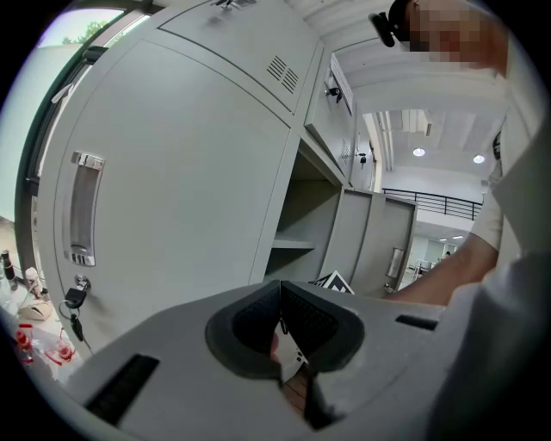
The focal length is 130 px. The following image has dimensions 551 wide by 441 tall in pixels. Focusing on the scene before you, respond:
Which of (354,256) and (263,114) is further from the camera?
(354,256)

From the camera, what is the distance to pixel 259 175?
0.582ft

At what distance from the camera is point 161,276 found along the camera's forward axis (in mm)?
109

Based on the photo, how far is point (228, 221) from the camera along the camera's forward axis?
6.25 inches

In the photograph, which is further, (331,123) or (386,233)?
(386,233)

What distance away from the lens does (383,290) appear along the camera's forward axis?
308 millimetres

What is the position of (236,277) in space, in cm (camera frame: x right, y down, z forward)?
(-6.0, 8.7, 17.9)

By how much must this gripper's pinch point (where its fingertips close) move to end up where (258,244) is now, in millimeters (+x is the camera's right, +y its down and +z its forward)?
(-36, -14, 88)

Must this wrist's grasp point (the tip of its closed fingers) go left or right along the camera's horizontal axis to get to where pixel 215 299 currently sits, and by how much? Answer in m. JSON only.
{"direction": "left", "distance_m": 0.047}

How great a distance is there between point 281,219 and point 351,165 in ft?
1.175

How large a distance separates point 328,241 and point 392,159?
6626 mm

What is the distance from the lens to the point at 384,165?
4.643 meters

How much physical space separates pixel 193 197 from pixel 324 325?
158 mm

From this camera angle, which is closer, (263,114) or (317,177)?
(263,114)

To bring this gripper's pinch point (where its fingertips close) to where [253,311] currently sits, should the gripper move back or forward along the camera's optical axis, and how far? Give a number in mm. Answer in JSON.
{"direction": "back", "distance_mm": 39}

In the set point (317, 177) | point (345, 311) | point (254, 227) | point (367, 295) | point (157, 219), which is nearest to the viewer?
point (345, 311)

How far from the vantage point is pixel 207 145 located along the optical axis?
124 mm

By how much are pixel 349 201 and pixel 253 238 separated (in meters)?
0.345

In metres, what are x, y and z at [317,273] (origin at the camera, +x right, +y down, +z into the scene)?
(0.138, 0.187, 0.415)

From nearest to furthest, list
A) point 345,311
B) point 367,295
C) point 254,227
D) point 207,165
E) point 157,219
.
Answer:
point 345,311 → point 157,219 → point 207,165 → point 254,227 → point 367,295

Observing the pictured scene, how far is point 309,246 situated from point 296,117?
35.1 cm

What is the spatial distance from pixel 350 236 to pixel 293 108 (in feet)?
1.224

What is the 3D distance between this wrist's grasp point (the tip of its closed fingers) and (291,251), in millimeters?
412

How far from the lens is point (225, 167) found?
0.143 metres

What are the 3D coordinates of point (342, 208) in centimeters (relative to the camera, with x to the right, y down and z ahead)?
(21.3, -3.3, 39.6)

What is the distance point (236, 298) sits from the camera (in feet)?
0.244

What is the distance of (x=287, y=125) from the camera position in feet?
0.643
